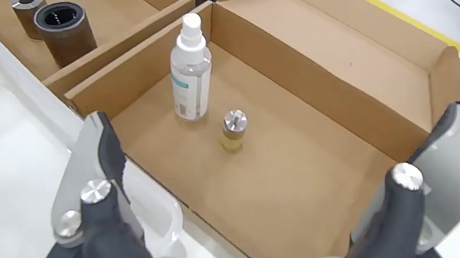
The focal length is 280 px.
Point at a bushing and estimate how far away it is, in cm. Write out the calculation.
Pixel: (62, 31)
Edge pixels: (45, 42), (87, 18)
Size in the image = √((87 − 45)² + (42 − 18)²) = 48 px
Physical size ≈ 5.1 cm
Distance = focal length × physical size ÷ size in the image = 280 × 5.1 ÷ 48 = 29.8 cm
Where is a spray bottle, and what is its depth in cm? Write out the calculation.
Pixel: (190, 72)
Edge pixels: (170, 67), (211, 67)
Size in the image = 211 − 170 = 41 px
Physical size ≈ 3.8 cm
Distance = focal length × physical size ÷ size in the image = 280 × 3.8 ÷ 41 = 26.0 cm
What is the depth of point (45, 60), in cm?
34.8
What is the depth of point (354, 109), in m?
0.352
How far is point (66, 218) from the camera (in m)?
0.079
